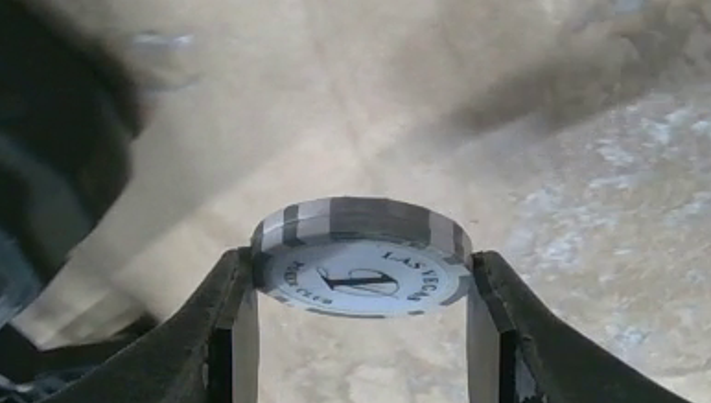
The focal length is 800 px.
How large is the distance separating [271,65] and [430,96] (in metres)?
0.035

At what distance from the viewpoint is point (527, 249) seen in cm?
18.1

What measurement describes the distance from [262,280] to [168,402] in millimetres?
61

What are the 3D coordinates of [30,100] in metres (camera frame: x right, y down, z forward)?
(-0.068, -0.021, 0.167)

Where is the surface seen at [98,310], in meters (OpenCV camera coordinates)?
(-0.092, 0.039, 0.290)

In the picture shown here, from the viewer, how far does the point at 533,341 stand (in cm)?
9.6

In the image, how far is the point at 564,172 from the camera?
160 mm

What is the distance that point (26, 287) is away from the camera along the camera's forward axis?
16.9 centimetres

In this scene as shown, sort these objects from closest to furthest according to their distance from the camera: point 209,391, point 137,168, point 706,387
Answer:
point 209,391 < point 706,387 < point 137,168

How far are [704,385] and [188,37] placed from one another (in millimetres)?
146

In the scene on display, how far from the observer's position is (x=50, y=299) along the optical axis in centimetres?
29.9

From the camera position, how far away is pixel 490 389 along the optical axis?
10.4 centimetres

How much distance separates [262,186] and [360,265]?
0.074 metres

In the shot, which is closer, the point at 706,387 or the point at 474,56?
the point at 474,56

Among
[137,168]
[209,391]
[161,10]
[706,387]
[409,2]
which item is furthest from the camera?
[137,168]

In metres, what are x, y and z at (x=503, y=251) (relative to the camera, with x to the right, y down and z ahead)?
(0.034, 0.011, 0.184)

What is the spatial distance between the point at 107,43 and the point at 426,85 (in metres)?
0.077

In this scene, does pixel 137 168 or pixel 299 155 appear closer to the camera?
pixel 299 155

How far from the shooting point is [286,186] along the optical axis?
0.198m

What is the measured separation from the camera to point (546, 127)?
0.501 ft

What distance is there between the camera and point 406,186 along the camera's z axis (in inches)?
7.13

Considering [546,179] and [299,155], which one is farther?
[299,155]

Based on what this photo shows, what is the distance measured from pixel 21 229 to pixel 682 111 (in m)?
0.126
